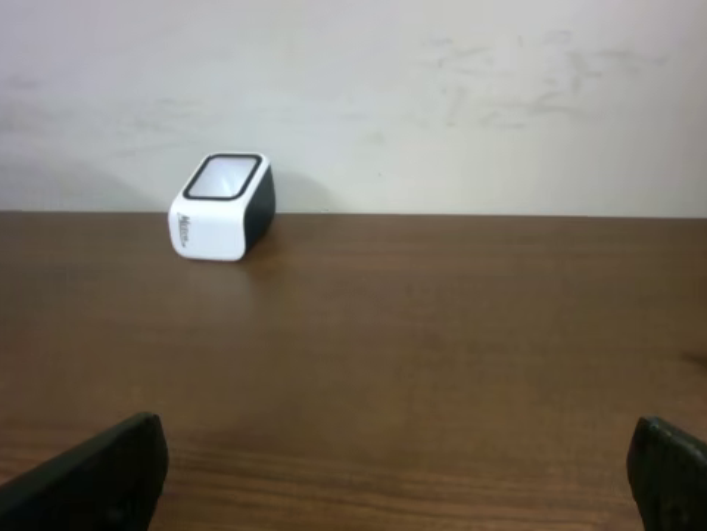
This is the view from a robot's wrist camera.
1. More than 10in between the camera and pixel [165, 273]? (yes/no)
Yes.
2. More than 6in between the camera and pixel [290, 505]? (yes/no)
Yes.
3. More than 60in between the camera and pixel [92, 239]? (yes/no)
No.
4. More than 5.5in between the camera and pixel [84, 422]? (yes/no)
Yes.
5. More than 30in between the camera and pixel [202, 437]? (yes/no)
No.
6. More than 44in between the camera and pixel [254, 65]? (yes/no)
No.
